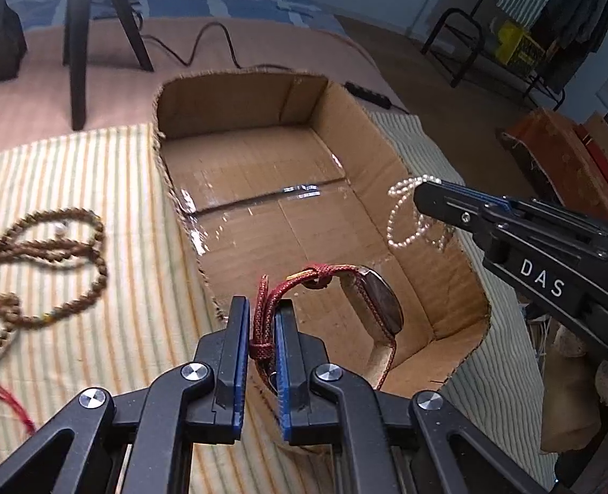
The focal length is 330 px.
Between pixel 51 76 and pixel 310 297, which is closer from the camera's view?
pixel 310 297

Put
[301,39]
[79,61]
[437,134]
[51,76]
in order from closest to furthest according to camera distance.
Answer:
[79,61] → [51,76] → [301,39] → [437,134]

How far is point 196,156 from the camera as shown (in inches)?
9.96

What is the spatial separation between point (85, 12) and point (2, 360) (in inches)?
11.06

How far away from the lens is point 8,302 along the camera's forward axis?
146 millimetres

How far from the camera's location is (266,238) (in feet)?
0.80

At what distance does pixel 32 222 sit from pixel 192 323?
0.14 metres

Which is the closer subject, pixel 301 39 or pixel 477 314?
pixel 477 314

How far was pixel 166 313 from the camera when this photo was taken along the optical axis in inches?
7.67

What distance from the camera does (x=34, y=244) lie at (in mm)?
173

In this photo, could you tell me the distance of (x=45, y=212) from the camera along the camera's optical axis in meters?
0.19

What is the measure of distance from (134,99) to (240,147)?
13.1 cm

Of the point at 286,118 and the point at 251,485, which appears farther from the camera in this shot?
the point at 286,118

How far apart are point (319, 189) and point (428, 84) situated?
1.46 m

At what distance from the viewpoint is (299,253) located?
0.25 meters

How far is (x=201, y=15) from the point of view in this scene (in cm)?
42.7

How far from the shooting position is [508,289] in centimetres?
33.9

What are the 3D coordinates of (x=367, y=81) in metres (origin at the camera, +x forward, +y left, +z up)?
(0.453, -0.103, 0.248)

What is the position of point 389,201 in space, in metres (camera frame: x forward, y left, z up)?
(0.275, -0.073, 0.038)

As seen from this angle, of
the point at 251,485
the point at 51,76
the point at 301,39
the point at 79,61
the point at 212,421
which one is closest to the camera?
the point at 212,421

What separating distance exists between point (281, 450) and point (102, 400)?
0.513 feet

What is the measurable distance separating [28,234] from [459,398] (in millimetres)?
369

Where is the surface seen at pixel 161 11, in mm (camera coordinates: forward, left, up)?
(404, 223, 389)
